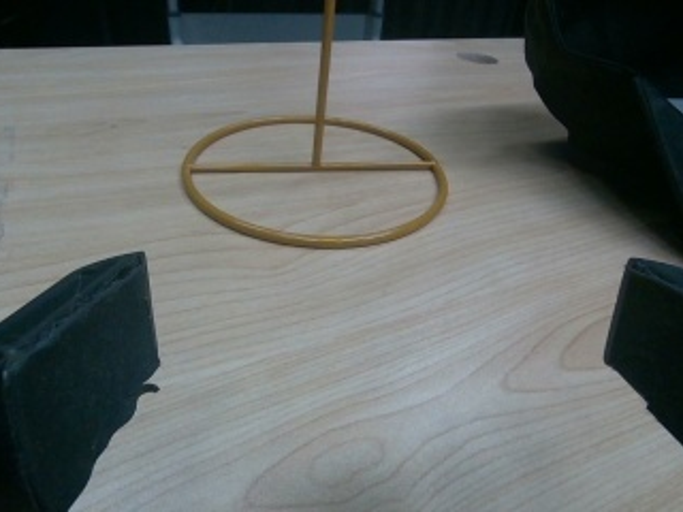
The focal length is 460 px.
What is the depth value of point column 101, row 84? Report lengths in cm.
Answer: 38.2 centimeters.
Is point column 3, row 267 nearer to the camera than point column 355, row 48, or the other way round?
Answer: Point column 3, row 267.
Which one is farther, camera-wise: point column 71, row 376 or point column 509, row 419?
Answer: Point column 509, row 419.
